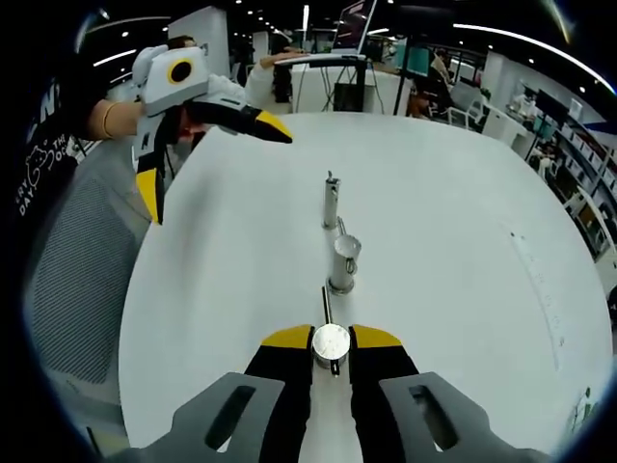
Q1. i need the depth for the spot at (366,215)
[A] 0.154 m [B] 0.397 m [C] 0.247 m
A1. C

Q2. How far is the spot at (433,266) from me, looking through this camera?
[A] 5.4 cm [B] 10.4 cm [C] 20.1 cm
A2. C

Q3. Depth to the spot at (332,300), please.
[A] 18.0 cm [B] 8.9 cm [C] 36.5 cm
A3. A

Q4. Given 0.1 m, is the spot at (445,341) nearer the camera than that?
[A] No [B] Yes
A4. A

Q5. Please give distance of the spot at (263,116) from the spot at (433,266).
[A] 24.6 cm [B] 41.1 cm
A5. A

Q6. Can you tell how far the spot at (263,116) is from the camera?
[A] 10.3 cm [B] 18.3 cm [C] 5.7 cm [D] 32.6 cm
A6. B

